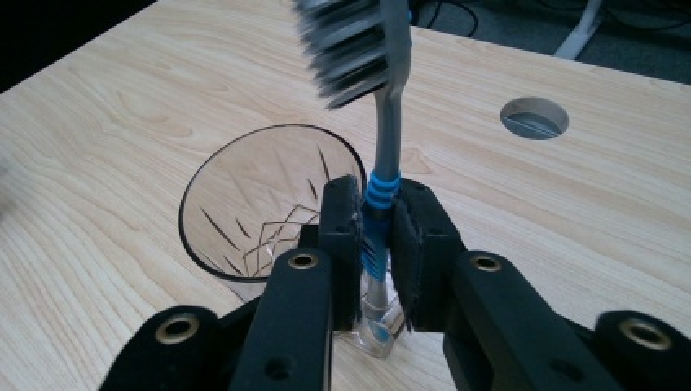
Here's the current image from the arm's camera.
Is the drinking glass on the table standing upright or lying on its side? Standing upright
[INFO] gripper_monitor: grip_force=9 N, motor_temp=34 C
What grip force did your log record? The log recorded a grip force of 9 N.
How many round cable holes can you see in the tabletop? There is one round cable hole in the tabletop.
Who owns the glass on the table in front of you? I can't tell from the photo who owns the glass.
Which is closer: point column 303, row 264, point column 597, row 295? point column 303, row 264
